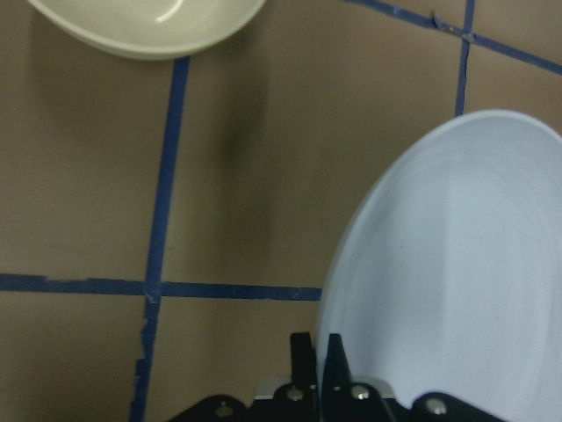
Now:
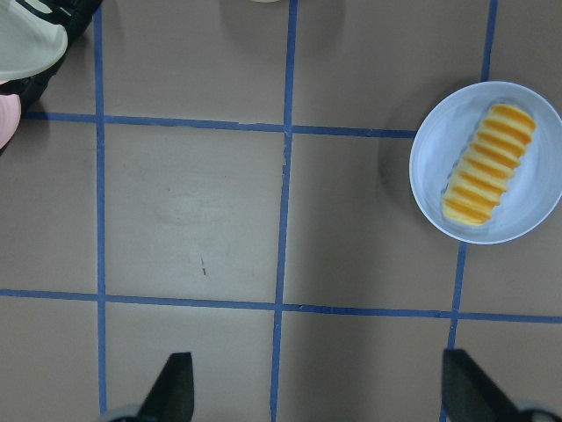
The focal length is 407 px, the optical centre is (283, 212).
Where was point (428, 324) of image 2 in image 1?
out of view
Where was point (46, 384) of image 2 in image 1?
out of view
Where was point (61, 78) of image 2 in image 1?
out of view
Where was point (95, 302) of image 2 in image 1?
out of view
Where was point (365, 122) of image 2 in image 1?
[291, 276]
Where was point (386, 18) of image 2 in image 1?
[325, 118]
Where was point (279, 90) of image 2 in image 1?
[143, 219]
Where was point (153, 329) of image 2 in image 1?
out of view
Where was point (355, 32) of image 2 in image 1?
[279, 133]
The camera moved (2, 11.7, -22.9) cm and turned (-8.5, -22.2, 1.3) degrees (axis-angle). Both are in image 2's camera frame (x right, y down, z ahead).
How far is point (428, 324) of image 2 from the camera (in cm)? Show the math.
Same point in image 1: out of view, so can't triangulate
Depth ~ 56.1 cm
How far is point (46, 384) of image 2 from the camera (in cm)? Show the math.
Same point in image 1: out of view, so can't triangulate
Depth ~ 57.6 cm
